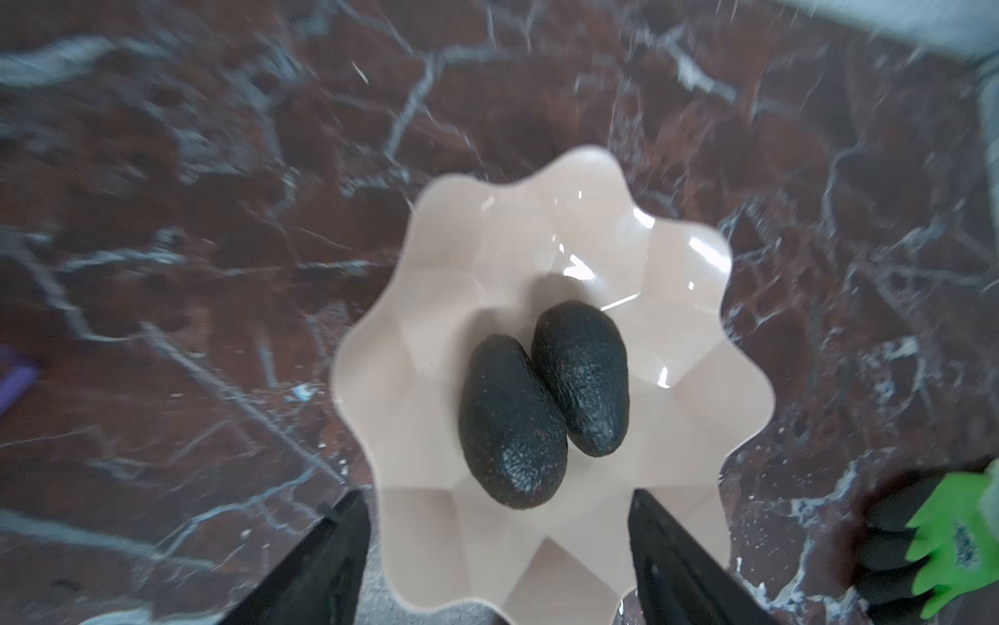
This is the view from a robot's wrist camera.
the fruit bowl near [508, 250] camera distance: 22.6 centimeters.
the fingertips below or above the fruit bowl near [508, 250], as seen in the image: Below.
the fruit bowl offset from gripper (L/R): Right 1.0 centimeters.
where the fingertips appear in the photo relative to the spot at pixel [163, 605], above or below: Above.
